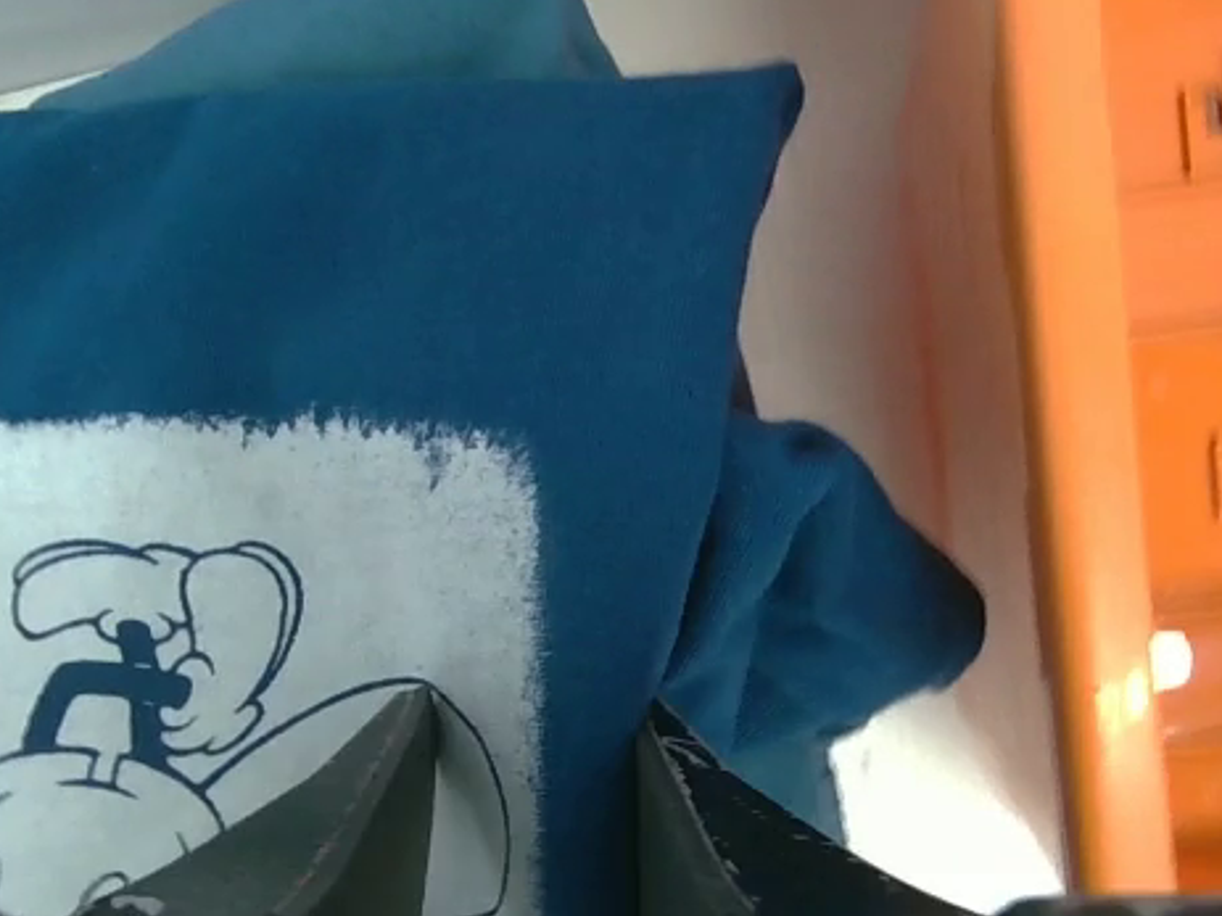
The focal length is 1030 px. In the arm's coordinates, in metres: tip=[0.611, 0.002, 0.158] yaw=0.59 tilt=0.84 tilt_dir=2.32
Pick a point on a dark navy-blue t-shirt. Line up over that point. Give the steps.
Dark navy-blue t-shirt: at (270, 262)
Going straight down, the gripper lands at: (507, 722)
Gap right in the image ~ -0.036 m
Gap up in the image ~ 0.068 m
Image right, in the arm's axes = (cos(yaw), sin(yaw)) = (cos(0.59), sin(0.59)) = (0.831, 0.556)
Image up, in the arm's axes = (-sin(yaw), cos(yaw)) = (-0.556, 0.831)
Move = gap right * image right + gap up * image up = -0.036 * (0.831, 0.556) + 0.068 * (-0.556, 0.831) = (-0.068, 0.036) m
Target = tip + move = (0.611, 0.002) + (-0.068, 0.036) = (0.543, 0.038) m
Distance to move = sqrt((-0.068)**2 + 0.036**2) = 0.077 m
Lined up already (within 0.02 m)? 0.077 >= 0.02, so no
